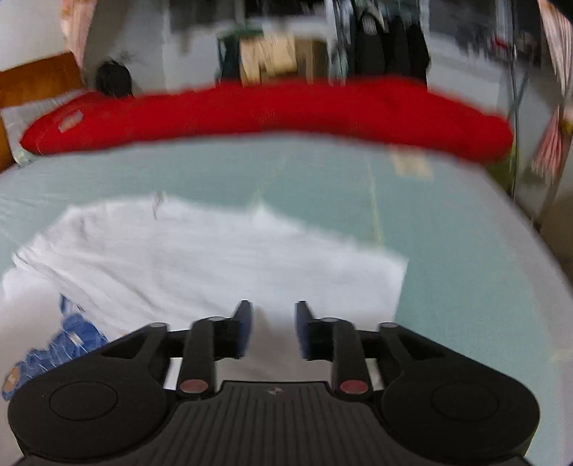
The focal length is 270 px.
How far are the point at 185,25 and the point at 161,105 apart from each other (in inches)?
81.44

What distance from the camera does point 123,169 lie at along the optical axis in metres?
0.494

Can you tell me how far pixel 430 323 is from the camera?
0.637 feet

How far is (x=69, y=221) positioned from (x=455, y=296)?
490mm

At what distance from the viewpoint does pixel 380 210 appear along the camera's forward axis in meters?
0.341

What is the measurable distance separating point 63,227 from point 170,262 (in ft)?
0.713

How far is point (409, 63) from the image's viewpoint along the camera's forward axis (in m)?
1.406

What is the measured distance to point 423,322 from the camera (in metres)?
0.196

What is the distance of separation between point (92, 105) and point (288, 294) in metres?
1.206

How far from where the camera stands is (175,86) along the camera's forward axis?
2.197 m

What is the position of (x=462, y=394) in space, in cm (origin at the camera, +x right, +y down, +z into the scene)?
(4.3, 3.8, 4.6)

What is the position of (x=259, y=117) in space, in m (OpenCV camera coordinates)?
(-0.059, -0.258, 0.567)

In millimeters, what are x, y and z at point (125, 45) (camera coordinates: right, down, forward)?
(-1286, -1566, 1529)

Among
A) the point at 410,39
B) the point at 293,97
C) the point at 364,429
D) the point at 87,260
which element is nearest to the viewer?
the point at 364,429

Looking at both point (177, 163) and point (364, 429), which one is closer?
point (364, 429)

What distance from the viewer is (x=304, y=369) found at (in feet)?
0.514

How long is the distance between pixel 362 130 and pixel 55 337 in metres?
0.619

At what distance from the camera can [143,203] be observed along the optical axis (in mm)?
328

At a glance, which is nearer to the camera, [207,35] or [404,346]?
[404,346]

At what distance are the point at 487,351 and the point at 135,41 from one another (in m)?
2.701

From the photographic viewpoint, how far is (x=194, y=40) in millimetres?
1919

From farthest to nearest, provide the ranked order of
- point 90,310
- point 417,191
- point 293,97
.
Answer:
point 293,97, point 417,191, point 90,310

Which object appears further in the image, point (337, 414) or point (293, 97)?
point (293, 97)
